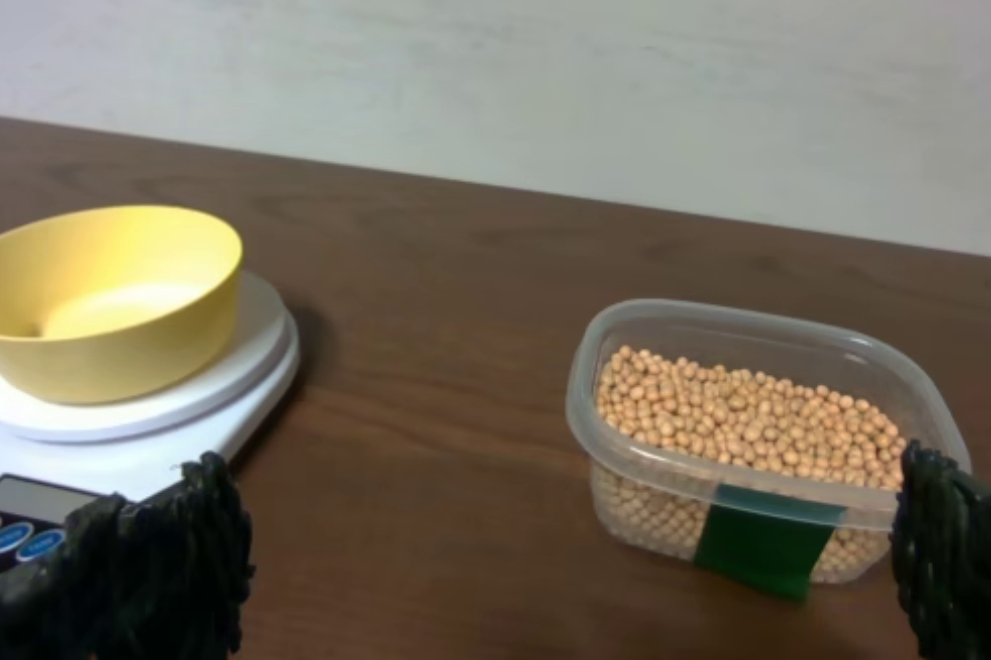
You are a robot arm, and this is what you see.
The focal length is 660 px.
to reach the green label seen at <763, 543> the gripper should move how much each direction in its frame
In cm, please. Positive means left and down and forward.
-8.1, 12.8, 12.4
